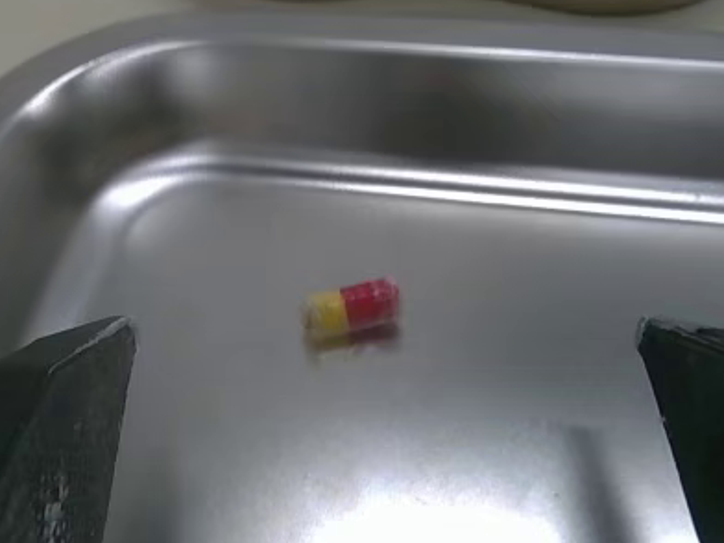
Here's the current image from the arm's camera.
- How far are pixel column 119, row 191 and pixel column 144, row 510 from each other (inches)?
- 2.9 in
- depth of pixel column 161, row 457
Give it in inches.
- 4.8 in
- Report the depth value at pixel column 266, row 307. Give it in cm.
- 14.1 cm
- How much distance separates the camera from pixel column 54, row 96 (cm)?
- 14.6 cm
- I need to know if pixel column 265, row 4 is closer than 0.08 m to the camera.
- no
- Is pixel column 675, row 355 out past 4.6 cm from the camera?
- yes
